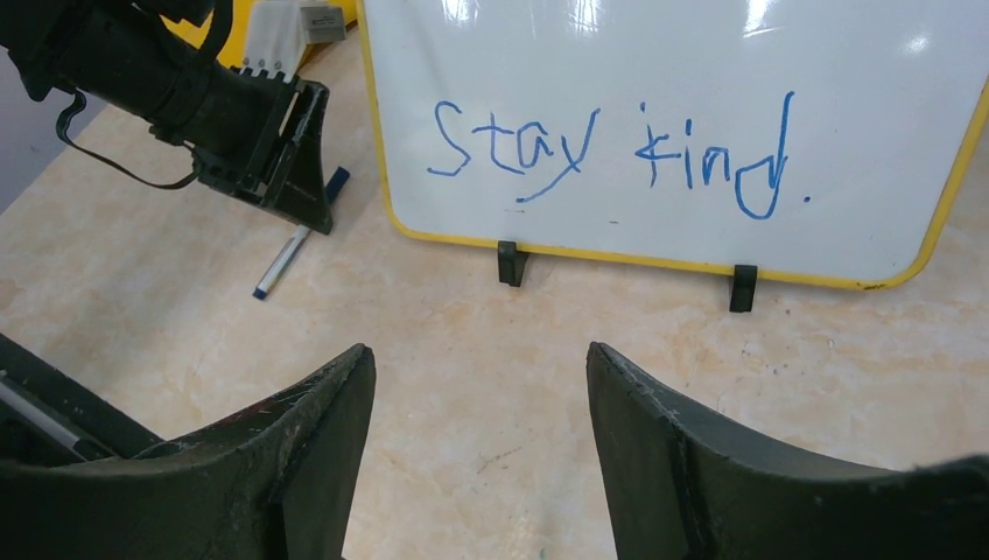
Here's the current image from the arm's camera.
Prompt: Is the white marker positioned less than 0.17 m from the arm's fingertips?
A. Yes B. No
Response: B. No

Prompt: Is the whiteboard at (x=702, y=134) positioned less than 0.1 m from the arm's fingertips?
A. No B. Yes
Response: A. No

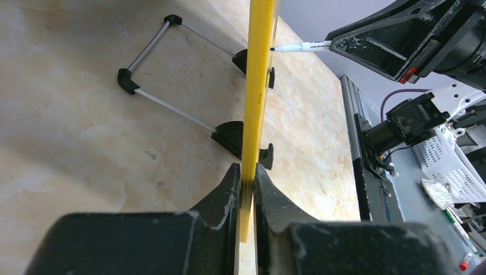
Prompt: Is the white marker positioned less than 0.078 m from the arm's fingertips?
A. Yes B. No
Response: B. No

